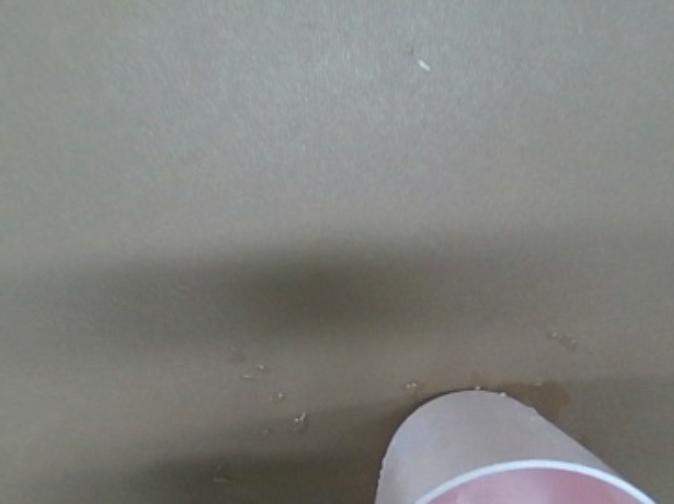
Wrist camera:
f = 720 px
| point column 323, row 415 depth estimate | 9.1 inches |
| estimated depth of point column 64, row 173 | 8.8 inches |
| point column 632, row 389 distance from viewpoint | 9.1 inches |
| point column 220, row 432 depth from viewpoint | 9.1 inches |
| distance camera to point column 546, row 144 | 8.8 inches |
